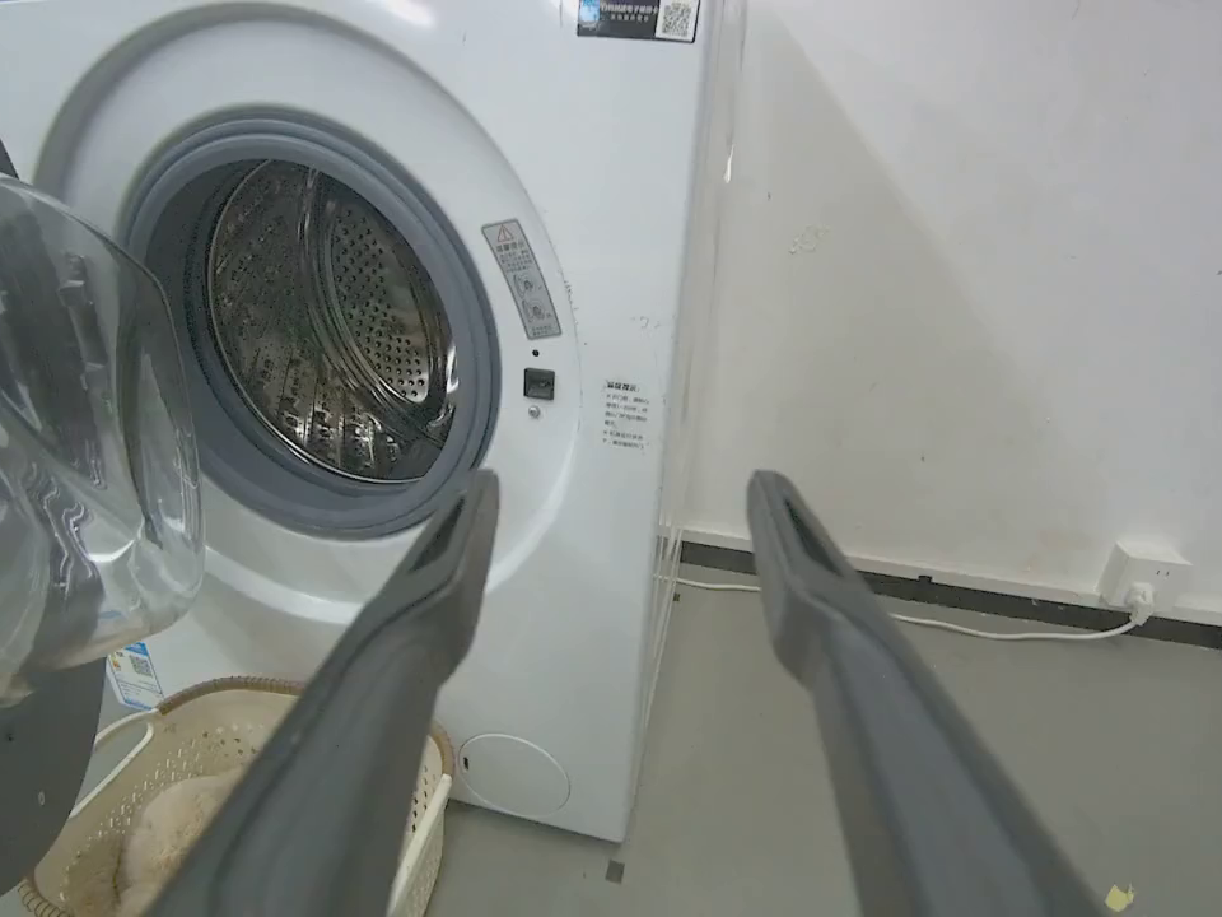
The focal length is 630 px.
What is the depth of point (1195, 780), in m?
0.718
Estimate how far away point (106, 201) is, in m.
0.482
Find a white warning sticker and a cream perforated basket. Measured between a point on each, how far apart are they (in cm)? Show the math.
White warning sticker: at (504, 237), depth: about 41.7 cm
Cream perforated basket: at (210, 727), depth: about 60.0 cm
Gap across the image: about 52.2 cm
Depth gap = 60.0 - 41.7 = 18.3 cm
Total distance = sqrt(gap across the image^2 + depth gap^2) = sqrt(52.2^2 + 18.3^2) = 55.3 cm
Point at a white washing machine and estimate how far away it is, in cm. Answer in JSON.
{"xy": [402, 180], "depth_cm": 41.9}
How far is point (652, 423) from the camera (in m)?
0.424
